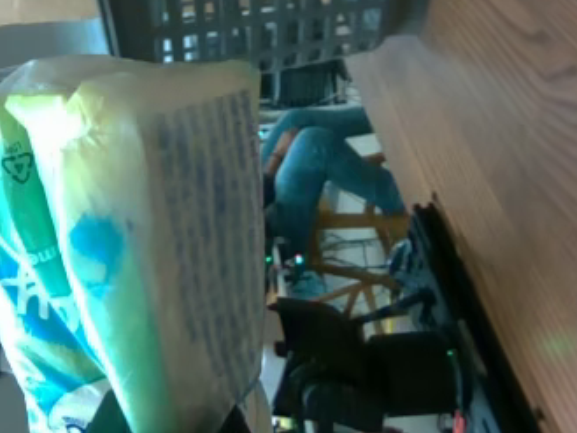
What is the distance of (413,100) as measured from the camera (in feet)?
1.89

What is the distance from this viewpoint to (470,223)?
0.47 m

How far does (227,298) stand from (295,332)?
1.132 ft

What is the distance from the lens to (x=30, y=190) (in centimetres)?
7.2

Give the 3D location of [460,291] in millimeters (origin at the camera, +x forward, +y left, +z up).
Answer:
(481, -133, -60)

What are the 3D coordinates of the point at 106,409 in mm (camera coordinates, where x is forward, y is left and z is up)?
(81, 27, -29)

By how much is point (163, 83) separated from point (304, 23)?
0.46 metres

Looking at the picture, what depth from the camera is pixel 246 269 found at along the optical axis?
0.09m

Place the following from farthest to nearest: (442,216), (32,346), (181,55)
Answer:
(442,216) → (181,55) → (32,346)

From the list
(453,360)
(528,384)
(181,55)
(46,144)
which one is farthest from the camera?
(181,55)

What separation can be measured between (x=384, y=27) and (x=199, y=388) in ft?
1.64

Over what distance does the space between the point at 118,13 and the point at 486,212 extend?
31.7 cm

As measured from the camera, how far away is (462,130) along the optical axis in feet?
1.56

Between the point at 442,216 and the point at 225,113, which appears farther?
the point at 442,216

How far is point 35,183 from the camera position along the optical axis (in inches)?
2.82

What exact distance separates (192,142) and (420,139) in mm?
514

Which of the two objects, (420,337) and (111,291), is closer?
(111,291)

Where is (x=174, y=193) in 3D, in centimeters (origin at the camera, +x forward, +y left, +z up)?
(6.9, 1.4, 0.3)

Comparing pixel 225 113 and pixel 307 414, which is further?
pixel 307 414

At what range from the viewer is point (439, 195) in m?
0.53

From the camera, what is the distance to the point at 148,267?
67mm

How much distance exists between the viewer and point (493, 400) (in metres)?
0.42

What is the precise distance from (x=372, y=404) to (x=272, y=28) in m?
0.31
